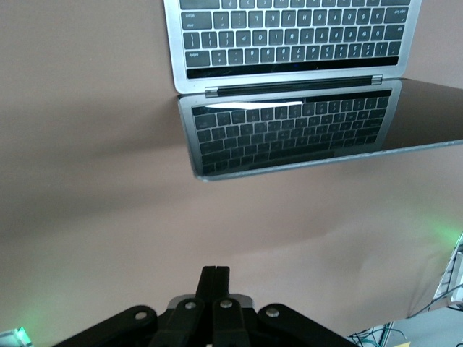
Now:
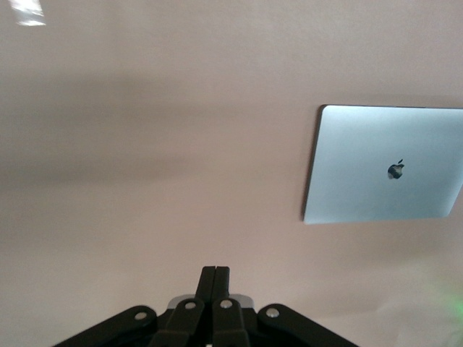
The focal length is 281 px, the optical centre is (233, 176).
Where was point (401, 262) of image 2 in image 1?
[350, 161]
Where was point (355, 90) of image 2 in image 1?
out of view
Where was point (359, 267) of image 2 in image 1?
[289, 172]
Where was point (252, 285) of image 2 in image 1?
[130, 210]
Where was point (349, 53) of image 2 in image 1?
out of view
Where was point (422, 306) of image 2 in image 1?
[387, 225]
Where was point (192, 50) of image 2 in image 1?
out of view
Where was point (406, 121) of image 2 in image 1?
out of view
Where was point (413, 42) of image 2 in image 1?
out of view
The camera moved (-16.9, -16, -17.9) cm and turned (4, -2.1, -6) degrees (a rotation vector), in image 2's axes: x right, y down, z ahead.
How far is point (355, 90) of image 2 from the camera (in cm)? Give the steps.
In image 1: out of view, so can't triangulate
Depth by eye ≈ 42.4 cm
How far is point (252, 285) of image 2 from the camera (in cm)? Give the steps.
In image 1: (130, 210)
Lens distortion: small
Corrected for the turn = (130, 210) rotated by (-4, 2.1, 6) degrees = (137, 219)
Disparity in x = 137 − 252 = -115 px
Pixels from centre = 137 − 233 = -96 px
Depth = (focal length × move right − pixels from centre × move ahead) / disparity = (281 × (-16.9) − (-96) × (-17.9)) / (-115) = (-4748.9 − 1718.4) / (-115) = -6467.3 / (-115) = 56.2 cm
